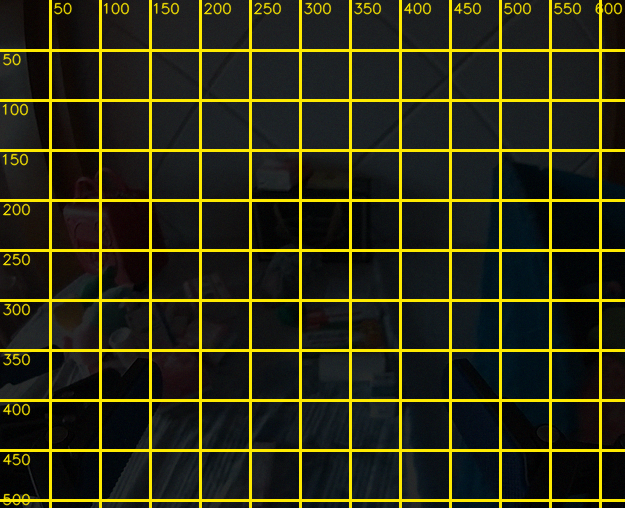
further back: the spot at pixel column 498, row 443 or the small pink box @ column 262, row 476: small pink box @ column 262, row 476
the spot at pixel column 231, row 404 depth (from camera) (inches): 18.9
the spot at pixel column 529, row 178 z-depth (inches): 20.3
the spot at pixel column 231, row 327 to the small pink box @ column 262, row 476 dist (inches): 13.0
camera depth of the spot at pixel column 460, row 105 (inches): 27.5
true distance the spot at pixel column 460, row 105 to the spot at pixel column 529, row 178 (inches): 11.2
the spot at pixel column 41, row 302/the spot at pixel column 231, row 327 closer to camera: spot at pixel column 231, row 327
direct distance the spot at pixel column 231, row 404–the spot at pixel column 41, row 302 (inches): 54.7
